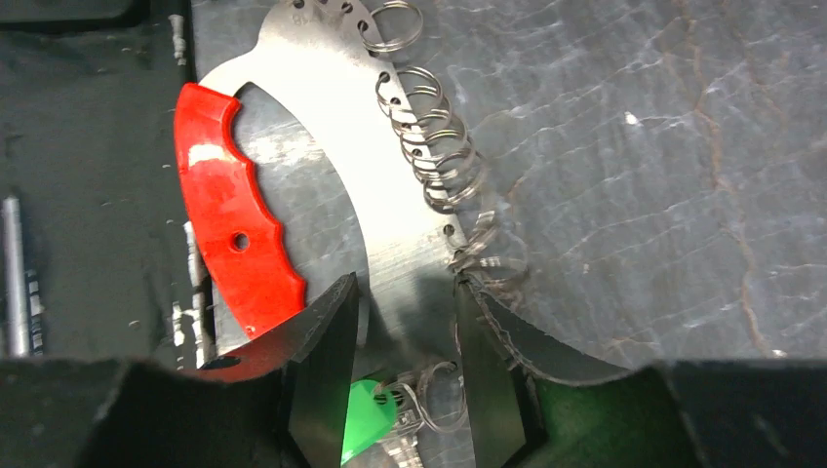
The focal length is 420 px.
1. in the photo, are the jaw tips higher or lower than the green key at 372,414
Higher.
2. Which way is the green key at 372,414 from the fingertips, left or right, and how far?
1.2cm left.
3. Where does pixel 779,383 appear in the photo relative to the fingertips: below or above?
Below.
